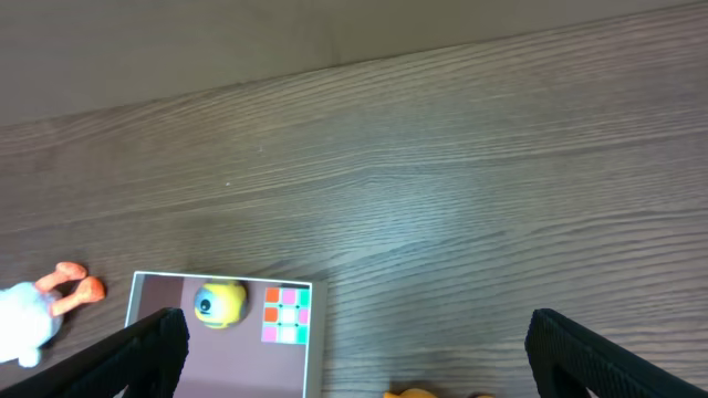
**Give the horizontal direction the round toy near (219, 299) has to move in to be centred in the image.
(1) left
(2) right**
(2) right

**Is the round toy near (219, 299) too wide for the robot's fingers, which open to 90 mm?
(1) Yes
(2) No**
(2) No

